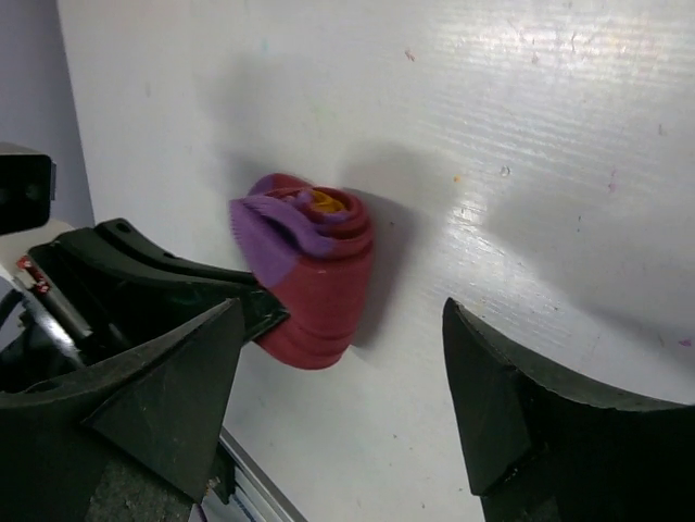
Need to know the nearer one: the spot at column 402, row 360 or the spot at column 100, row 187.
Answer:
The spot at column 402, row 360
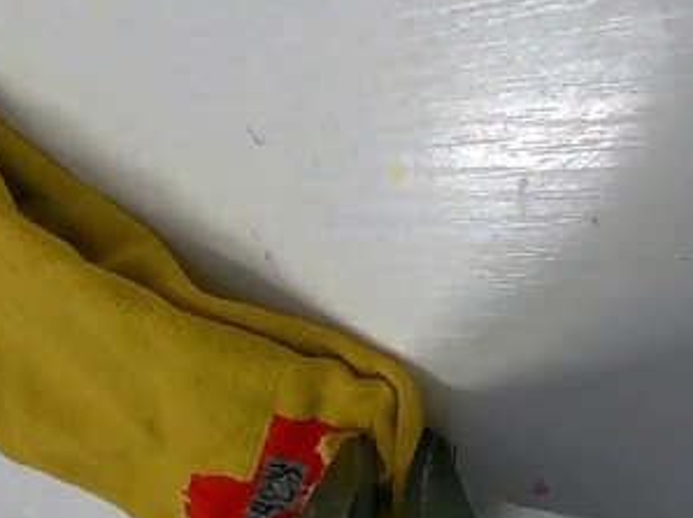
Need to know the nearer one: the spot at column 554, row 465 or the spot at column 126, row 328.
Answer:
The spot at column 554, row 465
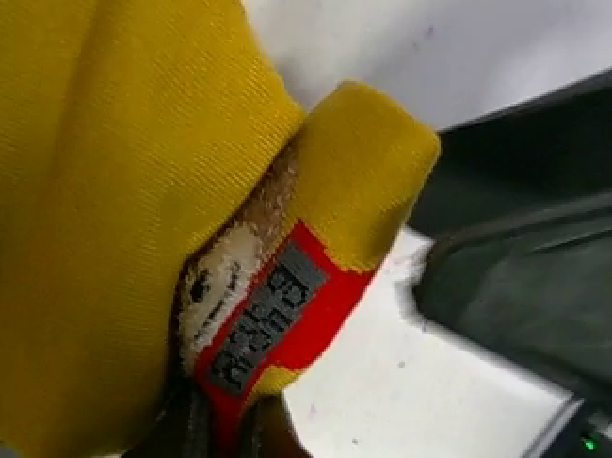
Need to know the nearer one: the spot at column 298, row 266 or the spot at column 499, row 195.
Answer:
The spot at column 298, row 266
